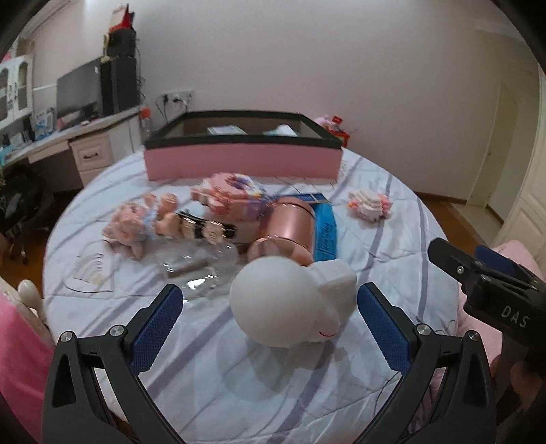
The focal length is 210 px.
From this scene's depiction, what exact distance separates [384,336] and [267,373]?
0.211 feet

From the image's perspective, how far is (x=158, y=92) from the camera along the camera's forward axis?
1096 mm

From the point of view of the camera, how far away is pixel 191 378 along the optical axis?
0.086 metres

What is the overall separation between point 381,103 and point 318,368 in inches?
71.67

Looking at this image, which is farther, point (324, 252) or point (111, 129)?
point (111, 129)

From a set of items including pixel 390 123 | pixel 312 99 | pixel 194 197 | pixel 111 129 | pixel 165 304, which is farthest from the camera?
pixel 390 123

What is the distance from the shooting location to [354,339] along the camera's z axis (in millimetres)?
112

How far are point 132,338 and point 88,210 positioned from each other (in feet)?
0.744

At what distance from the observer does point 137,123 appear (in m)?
1.057

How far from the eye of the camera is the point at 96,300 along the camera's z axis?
111 millimetres

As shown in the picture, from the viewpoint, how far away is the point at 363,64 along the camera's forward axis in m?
1.098

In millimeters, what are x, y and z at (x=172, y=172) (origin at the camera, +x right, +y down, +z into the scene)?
(-131, -72, 263)

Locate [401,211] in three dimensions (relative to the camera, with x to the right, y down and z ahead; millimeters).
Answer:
(177, -17, 237)

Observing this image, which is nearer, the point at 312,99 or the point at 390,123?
the point at 312,99

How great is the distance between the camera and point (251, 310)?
0.286 feet

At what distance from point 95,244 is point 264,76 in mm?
1420

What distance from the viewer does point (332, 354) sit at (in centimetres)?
10.4

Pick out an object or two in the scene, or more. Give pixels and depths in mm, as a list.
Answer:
- white bulb-shaped lamp (290, 302): 86 mm
- bed (392, 239): 193 mm
- pink metal cup (290, 229): 138 mm
- pink box (242, 160): 268 mm
- blue tube (325, 230): 183 mm
